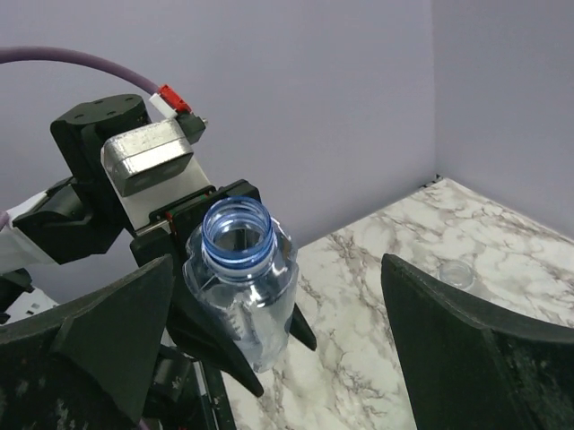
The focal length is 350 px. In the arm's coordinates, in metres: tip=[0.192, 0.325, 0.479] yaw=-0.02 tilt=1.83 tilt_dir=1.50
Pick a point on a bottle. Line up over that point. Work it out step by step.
Bottle: pixel (239, 268)
Where the gripper would land: (275, 263)
Gap right in the image ≈ -0.012 m
Gap up in the image ≈ -0.008 m
Image right, in the arm's axes = (cos(yaw), sin(yaw)) = (cos(-0.02), sin(-0.02)) = (1.000, -0.020)
Image up, in the arm's axes = (-sin(yaw), cos(yaw)) = (0.020, 1.000)
Move = gap right · image right + gap up · image up = -0.012 · (1.000, -0.020) + (-0.008) · (0.020, 1.000) = (-0.012, -0.008) m
New position = tip + move = (0.192, 0.325) + (-0.012, -0.008) = (0.180, 0.317) m
Length of the move = √((-0.012)² + (-0.008)²) = 0.014 m
Lined up before moving (within 0.02 m)? 0.014 < 0.02, so yes
